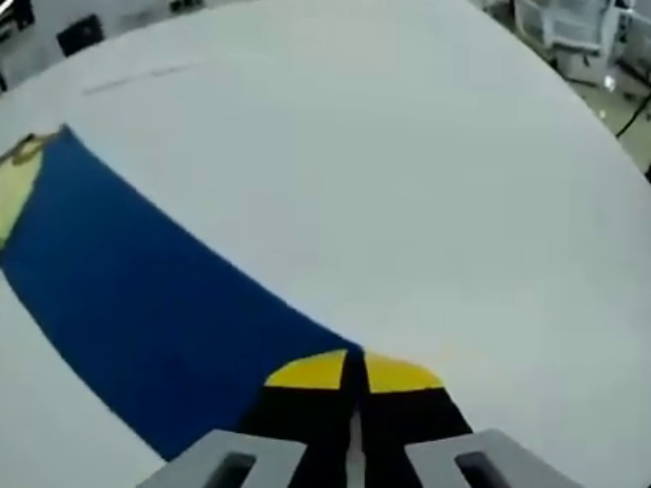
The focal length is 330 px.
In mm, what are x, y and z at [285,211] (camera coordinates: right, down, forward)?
(-23, -18, 186)

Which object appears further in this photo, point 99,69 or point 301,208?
point 99,69

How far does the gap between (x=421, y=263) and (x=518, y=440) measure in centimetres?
9.3

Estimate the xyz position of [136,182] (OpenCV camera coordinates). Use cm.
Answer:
(-14.8, -4.4, 22.7)

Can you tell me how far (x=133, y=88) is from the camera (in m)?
0.390

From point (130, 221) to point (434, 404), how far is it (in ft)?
0.676

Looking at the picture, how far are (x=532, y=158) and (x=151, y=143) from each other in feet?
1.033

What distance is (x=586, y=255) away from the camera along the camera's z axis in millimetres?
138

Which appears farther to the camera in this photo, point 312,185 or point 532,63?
point 532,63

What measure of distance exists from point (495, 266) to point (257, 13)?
0.763 meters

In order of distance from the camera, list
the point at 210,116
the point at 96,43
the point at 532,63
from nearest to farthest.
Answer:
the point at 210,116
the point at 532,63
the point at 96,43

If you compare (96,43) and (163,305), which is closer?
(163,305)

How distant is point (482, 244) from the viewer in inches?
6.10

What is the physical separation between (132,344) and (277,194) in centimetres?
12.0

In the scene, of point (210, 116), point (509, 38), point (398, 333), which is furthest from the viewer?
point (509, 38)

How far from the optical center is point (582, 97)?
1.655 metres

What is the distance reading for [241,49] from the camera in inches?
16.49

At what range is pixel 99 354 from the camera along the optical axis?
0.135 meters

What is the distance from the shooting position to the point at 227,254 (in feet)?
0.560

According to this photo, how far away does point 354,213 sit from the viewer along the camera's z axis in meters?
0.179

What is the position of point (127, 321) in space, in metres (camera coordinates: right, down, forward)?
(-0.102, 0.042, 0.147)

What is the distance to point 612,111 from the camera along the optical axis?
1.527m

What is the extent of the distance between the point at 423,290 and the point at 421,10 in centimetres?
61.3
